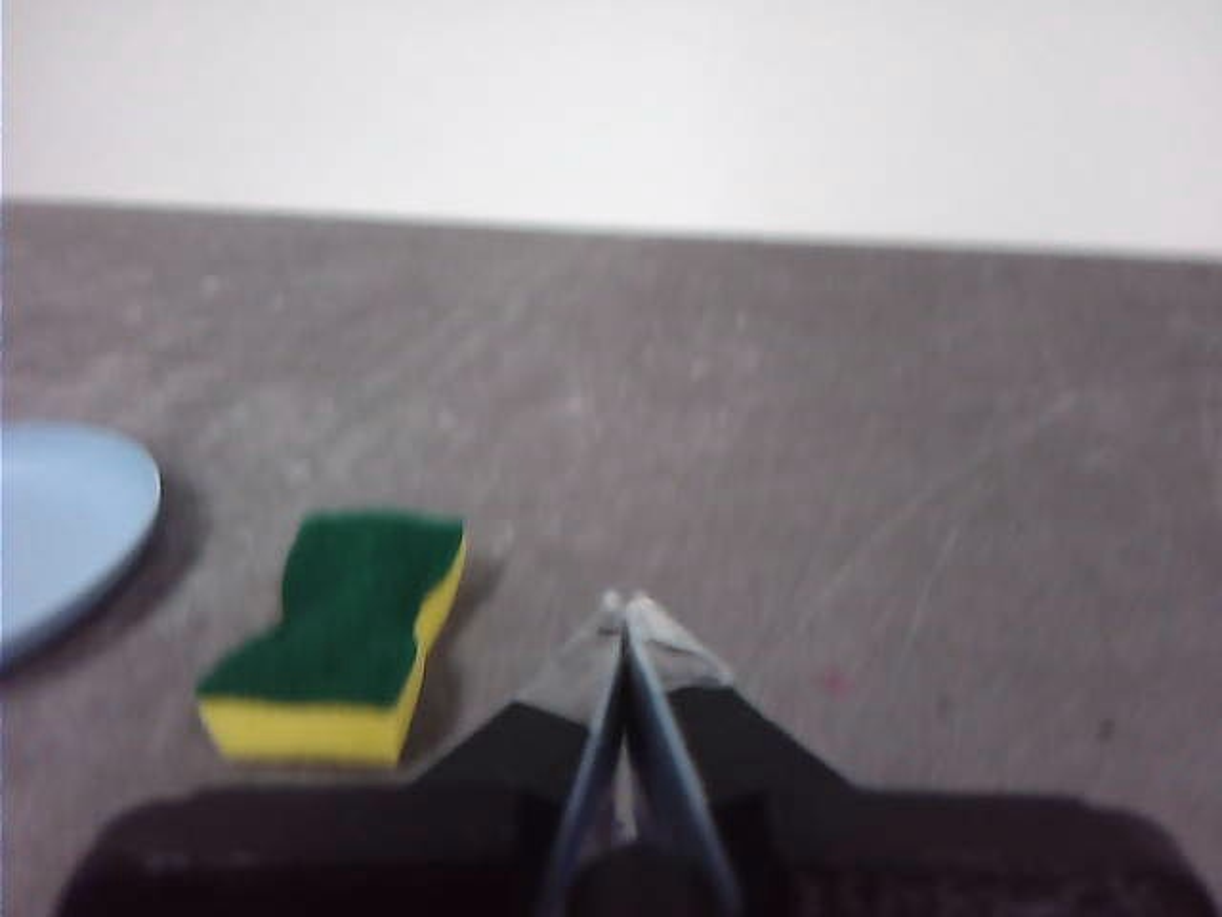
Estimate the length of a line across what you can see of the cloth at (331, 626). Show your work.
Physical size ≈ 10.1 cm
Edge pixels: (284, 761), (373, 511)
Size in pixels = √((373 − 284)² + (761 − 511)²) = 265 px
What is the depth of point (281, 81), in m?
0.794
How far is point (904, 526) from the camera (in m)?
0.400
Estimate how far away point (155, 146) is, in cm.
85.5
